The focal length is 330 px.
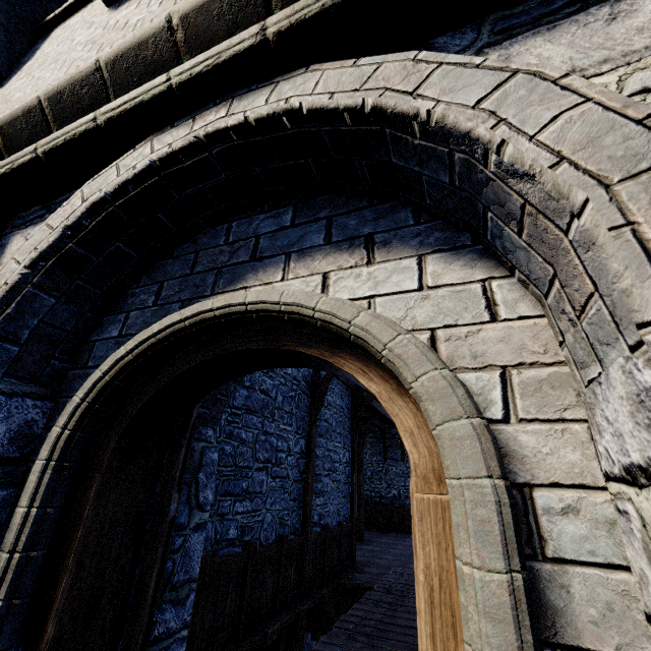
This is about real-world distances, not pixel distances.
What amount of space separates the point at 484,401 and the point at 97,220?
7.40ft

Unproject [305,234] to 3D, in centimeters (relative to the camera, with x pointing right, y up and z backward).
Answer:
(-11, 52, -185)

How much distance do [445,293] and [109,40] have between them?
310 cm

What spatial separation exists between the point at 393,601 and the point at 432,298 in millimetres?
6592

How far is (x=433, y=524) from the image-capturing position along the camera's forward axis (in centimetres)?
111

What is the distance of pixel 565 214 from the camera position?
33.1 inches

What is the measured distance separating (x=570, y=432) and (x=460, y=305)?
0.56m

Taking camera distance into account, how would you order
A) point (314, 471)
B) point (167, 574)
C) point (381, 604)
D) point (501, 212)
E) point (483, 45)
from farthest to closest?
point (314, 471)
point (381, 604)
point (167, 574)
point (483, 45)
point (501, 212)

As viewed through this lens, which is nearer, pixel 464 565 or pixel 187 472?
pixel 464 565

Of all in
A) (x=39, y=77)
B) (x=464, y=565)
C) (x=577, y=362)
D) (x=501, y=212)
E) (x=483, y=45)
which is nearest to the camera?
(x=464, y=565)

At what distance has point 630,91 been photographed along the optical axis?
1.01 meters

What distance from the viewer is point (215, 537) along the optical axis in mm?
4430

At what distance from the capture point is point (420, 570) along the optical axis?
1.07 meters

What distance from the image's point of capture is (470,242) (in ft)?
4.68

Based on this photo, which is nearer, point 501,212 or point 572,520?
point 572,520

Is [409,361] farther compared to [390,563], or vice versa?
[390,563]

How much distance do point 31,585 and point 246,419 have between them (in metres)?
3.86

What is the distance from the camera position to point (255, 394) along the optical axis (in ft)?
18.7

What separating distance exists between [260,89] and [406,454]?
60.1ft

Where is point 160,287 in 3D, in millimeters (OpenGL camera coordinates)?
(-1100, 254, -2166)

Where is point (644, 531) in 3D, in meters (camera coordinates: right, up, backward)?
(0.74, -0.48, -0.76)

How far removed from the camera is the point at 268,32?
5.09ft

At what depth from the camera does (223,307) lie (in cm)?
167
